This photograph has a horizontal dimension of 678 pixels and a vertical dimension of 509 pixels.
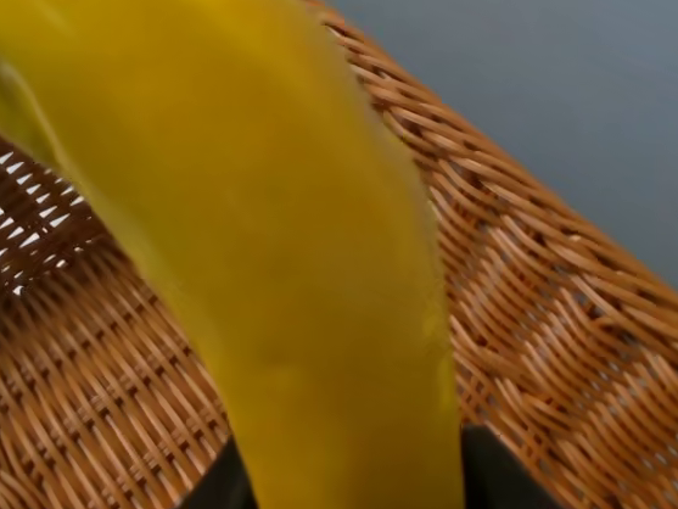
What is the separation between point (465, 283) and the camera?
252 millimetres

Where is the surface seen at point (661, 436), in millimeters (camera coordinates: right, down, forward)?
(93, 53, 215)

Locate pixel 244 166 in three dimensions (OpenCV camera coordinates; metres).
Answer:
(-0.008, -0.008, 0.066)

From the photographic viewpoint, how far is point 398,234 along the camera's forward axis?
0.246 feet

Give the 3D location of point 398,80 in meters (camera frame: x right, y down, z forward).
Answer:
(0.022, -0.063, 0.271)

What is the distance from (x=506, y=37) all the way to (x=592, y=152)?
0.220 ft

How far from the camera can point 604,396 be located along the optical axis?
0.226m

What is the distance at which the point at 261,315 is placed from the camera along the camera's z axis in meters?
0.072

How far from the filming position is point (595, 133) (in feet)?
1.005

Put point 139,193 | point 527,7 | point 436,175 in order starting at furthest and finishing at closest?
point 527,7 > point 436,175 > point 139,193

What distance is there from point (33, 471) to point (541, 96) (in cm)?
24.6

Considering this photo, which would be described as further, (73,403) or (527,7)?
(527,7)

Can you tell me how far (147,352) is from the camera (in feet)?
0.886

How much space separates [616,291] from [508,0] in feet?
0.545

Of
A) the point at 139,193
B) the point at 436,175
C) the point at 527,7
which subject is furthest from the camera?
the point at 527,7

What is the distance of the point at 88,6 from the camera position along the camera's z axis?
0.205ft

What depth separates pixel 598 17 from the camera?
305 mm

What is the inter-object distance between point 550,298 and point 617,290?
0.022m

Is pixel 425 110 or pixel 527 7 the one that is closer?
pixel 425 110

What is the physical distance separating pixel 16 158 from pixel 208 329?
221mm

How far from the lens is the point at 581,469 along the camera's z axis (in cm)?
22.9

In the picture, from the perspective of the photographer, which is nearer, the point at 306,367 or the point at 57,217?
the point at 306,367
